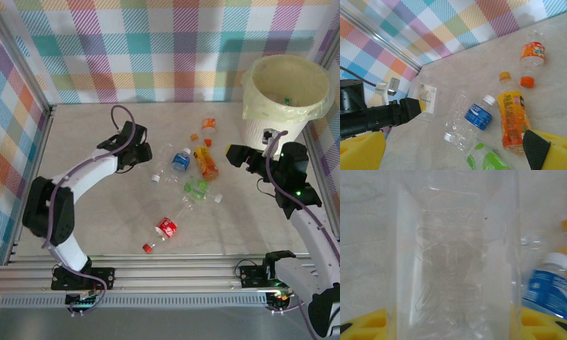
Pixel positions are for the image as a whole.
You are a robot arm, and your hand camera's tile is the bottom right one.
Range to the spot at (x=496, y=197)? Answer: ~24.9 cm
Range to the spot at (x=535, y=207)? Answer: ~25.9 cm
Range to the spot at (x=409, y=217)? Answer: ~21.2 cm
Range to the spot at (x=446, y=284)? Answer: ~20.5 cm
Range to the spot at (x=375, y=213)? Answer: ~19.8 cm
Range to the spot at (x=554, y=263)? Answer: ~20.0 cm
